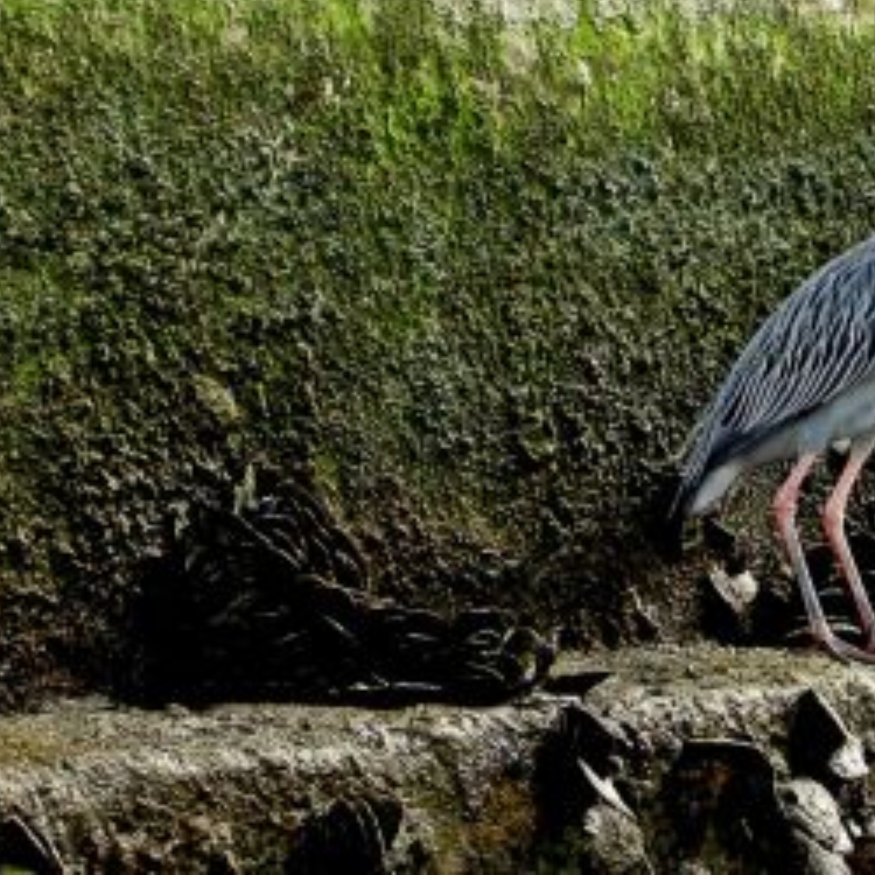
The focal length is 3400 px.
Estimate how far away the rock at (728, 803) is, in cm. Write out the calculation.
Edges: (675, 761), (790, 833)
Real size: about 16.3 cm
Size in the image = sqrt((790 - 675)^2 + (833 - 761)^2) = 136 px
Distance from the camera = focal length * real size / size in the image = 3400 * 16.3 / 136 = 407.5 cm
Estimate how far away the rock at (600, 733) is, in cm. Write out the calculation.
Edges: (558, 713), (630, 760)
Real size: about 9.8 cm
Size in the image = sqrt((630 - 558)^2 + (760 - 713)^2) = 86 px
Distance from the camera = focal length * real size / size in the image = 3400 * 9.8 / 86 = 387.4 cm
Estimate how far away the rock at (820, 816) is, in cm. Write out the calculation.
Edges: (779, 783), (852, 848)
Real size: about 11.8 cm
Size in the image = sqrt((852 - 779)^2 + (848 - 783)^2) = 98 px
Distance from the camera = focal length * real size / size in the image = 3400 * 11.8 / 98 = 409.4 cm
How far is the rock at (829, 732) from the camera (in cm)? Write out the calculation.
Edges: (816, 690), (816, 778)
Real size: about 10.8 cm
Size in the image = 778 - 690 = 88 px
Distance from the camera = focal length * real size / size in the image = 3400 * 10.8 / 88 = 417.3 cm
